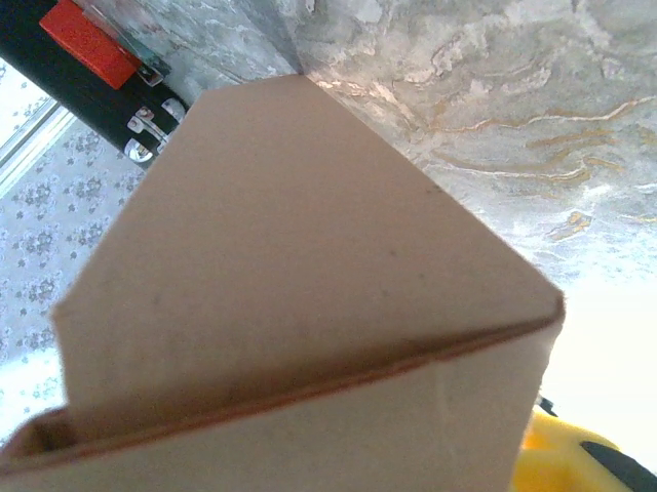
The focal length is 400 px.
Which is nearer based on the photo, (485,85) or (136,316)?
(136,316)

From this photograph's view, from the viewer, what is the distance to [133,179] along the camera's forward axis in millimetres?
749

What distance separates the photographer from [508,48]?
8.4 cm

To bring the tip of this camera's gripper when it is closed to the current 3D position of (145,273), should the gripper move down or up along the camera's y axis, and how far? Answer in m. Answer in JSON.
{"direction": "up", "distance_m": 0.032}

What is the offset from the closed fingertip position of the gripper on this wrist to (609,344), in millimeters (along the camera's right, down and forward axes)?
(125, 9, 86)

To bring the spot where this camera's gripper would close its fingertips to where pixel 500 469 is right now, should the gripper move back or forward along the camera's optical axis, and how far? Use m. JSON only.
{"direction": "back", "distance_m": 0.036}

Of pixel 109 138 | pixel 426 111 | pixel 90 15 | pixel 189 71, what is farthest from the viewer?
pixel 109 138

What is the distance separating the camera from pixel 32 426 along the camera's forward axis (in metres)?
0.04

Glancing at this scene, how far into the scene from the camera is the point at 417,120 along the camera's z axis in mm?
130

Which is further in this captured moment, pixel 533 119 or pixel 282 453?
pixel 533 119

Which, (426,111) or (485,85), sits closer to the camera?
(485,85)

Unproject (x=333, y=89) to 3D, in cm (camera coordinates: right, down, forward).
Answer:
(0.1, -5.9, 15.0)

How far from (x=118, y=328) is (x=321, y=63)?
0.393 feet

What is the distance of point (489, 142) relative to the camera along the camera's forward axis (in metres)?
0.12

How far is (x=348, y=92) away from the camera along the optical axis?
0.14 m

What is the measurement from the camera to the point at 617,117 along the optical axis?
0.08 meters

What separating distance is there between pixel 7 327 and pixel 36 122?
37.0 centimetres

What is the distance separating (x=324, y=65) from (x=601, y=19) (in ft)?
0.29

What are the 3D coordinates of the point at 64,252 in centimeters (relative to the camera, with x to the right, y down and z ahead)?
(-48.7, 1.1, 72.9)

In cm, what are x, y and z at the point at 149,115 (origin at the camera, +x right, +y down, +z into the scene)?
(-14.9, -10.9, 32.9)

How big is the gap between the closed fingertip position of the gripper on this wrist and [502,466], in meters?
0.04

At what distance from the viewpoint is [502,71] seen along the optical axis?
90 millimetres

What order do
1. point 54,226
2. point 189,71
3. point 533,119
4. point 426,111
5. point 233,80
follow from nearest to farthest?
point 533,119, point 426,111, point 233,80, point 189,71, point 54,226

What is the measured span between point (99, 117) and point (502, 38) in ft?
1.11

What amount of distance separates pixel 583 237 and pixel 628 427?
24.2 cm

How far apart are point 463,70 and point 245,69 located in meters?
0.12

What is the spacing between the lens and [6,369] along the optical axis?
70.7 cm
